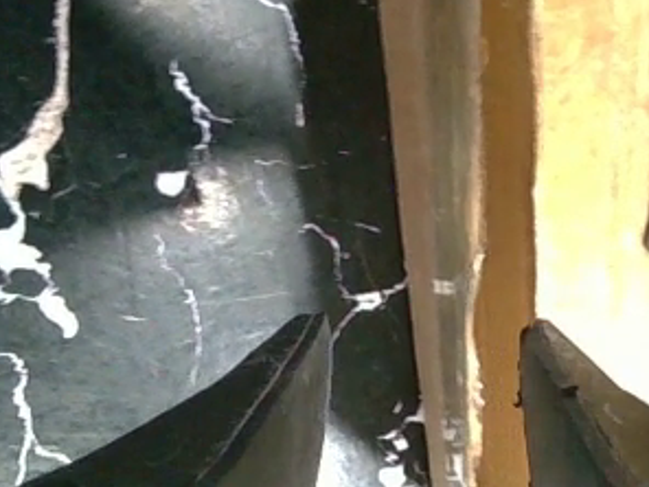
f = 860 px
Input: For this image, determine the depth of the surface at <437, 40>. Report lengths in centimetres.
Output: About 15.0 centimetres.
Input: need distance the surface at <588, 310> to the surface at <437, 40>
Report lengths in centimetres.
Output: About 6.0 centimetres.
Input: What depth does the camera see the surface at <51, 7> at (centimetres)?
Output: About 14.6 centimetres.
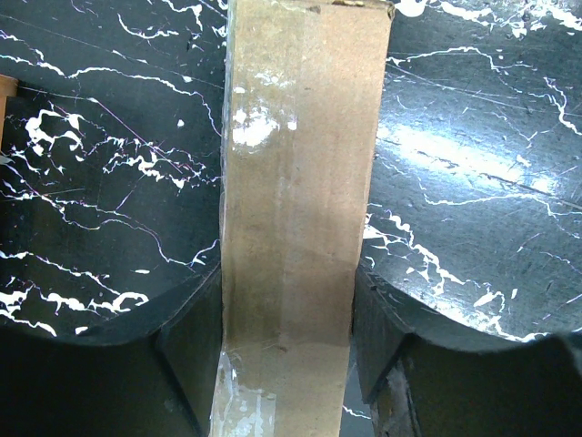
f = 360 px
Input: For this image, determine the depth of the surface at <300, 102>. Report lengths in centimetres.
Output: About 11.5 centimetres.
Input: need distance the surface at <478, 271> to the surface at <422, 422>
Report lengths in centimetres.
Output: About 16.4 centimetres.
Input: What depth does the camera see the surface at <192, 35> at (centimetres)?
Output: About 21.1 centimetres.
